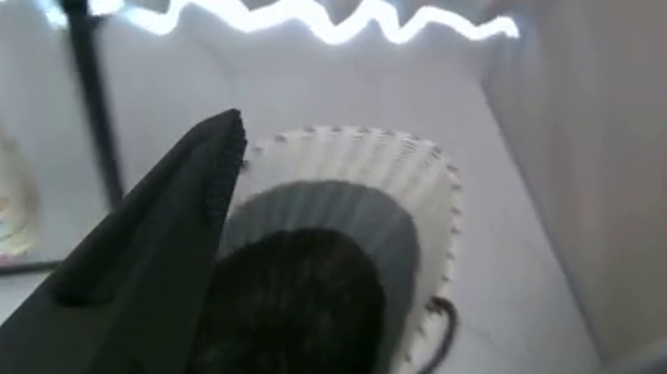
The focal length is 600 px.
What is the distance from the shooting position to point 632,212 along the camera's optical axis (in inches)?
45.25

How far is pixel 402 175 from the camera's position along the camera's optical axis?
0.936m

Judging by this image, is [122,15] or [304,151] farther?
[122,15]

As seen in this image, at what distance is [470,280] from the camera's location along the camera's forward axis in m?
1.270

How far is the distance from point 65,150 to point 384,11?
0.779 meters

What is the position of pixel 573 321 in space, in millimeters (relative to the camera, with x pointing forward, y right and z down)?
(1288, 537, 300)

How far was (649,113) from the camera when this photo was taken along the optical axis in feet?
3.574

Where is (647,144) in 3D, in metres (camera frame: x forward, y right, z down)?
(1.101, 0.623, -0.082)

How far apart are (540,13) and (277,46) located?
63.4 cm

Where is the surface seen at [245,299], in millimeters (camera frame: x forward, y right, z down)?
(1124, -151, 199)

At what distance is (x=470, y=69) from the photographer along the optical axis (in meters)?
1.518

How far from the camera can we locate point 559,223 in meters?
1.334

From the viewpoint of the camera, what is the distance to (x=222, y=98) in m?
1.341

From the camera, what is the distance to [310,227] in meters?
1.069

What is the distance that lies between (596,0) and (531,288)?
2.125 feet

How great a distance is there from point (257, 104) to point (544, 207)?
0.709 metres

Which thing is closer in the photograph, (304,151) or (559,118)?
(304,151)

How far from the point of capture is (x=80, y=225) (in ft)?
3.820

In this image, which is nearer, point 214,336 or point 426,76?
point 214,336

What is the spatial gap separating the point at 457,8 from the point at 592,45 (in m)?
0.391

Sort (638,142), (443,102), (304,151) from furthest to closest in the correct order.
(443,102) → (638,142) → (304,151)

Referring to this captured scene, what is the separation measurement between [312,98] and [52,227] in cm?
57.8

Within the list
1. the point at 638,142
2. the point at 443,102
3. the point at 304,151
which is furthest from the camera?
the point at 443,102
